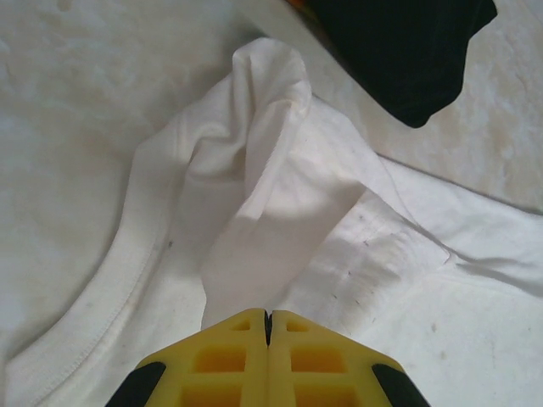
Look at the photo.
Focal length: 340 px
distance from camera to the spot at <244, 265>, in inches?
~7.4 inches
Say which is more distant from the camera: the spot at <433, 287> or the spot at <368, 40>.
the spot at <433, 287>
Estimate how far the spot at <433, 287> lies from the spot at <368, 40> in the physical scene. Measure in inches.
~8.0 inches
